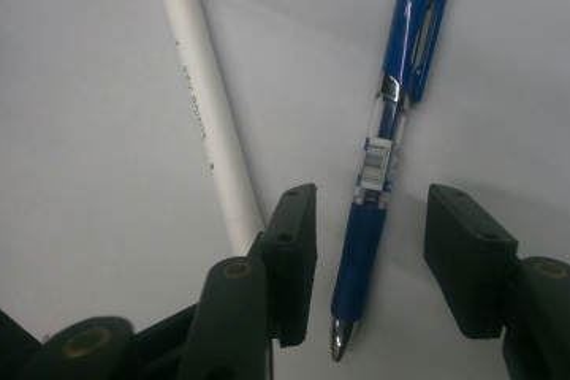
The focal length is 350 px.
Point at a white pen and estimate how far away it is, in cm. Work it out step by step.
Position in the image: (208, 119)
Endpoints: (201, 128), (233, 119)
Span in the image = √((233 − 201)² + (128 − 119)²) = 33 px
Physical span ≈ 1.2 cm
Depth = focal length × physical span ÷ span in the image = 350 × 1.2 ÷ 33 = 12.7 cm
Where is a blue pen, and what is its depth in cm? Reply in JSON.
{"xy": [387, 149], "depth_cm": 11.1}
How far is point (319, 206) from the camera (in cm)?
12.5
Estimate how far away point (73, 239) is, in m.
0.150
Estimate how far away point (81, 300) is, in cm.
14.9
